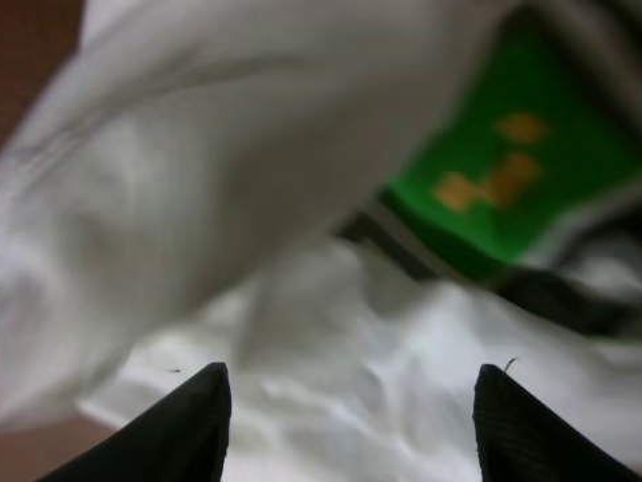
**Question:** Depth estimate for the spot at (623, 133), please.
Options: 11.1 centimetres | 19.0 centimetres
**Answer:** 11.1 centimetres

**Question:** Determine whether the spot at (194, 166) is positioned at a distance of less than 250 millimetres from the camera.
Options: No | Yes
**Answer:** Yes

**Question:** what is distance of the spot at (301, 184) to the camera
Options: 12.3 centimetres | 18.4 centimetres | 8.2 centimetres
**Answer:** 12.3 centimetres

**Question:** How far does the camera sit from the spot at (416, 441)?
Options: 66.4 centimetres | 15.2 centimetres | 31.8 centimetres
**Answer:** 15.2 centimetres

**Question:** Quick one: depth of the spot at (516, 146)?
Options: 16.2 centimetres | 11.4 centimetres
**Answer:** 11.4 centimetres

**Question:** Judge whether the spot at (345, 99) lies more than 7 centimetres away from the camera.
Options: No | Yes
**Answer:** Yes

